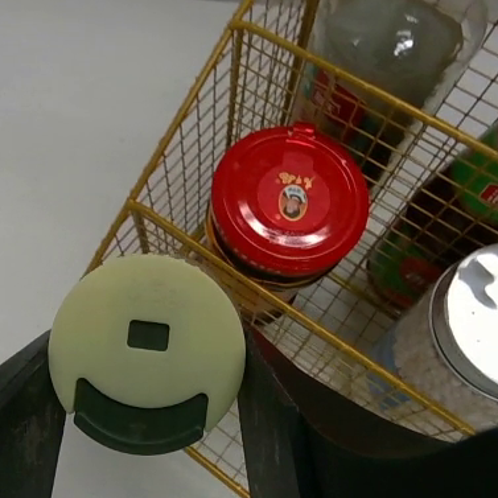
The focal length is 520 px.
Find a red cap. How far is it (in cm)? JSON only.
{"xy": [291, 193], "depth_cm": 21.2}
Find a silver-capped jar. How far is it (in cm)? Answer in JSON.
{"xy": [496, 342], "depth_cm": 17.5}
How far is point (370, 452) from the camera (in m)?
0.061
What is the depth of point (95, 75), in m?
0.462
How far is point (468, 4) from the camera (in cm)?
18.5
